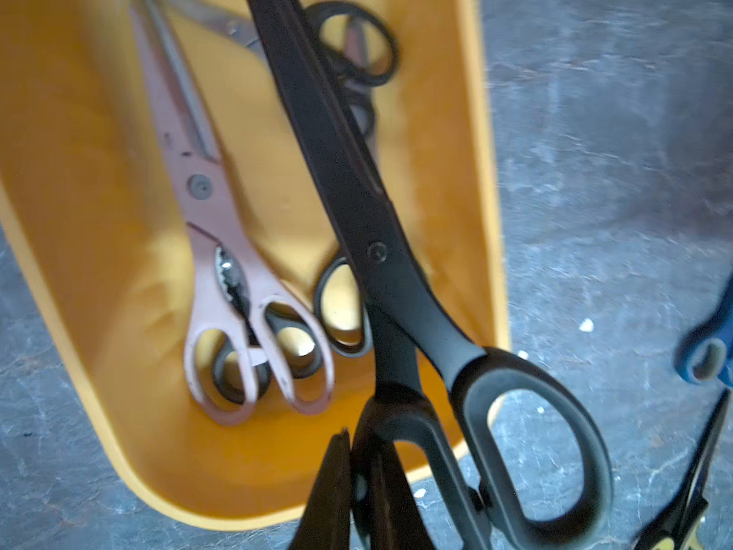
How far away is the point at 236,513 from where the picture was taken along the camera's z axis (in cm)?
12.9

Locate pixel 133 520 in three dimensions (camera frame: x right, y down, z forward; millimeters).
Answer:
(-150, 147, 195)

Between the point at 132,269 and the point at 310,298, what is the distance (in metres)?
0.087

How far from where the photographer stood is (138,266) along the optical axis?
146mm

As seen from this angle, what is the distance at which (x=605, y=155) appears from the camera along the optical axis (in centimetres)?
19.0

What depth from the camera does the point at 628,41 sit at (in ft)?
0.583

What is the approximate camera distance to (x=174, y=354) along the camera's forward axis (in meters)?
0.155

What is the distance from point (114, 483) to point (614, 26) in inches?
15.32

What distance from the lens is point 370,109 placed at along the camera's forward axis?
157mm

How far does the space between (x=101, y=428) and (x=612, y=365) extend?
0.965ft

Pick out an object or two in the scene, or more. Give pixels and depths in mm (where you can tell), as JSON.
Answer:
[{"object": "yellow box", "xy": [67, 200], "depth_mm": 118}, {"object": "big black scissors", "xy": [341, 182]}]

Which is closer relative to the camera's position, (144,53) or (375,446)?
(375,446)

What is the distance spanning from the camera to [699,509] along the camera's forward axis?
0.827ft

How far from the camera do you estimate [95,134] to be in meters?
0.134

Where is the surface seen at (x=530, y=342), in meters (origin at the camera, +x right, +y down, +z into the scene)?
(0.109, 0.042, 0.209)

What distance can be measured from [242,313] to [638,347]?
0.875ft

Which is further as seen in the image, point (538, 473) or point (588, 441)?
point (538, 473)
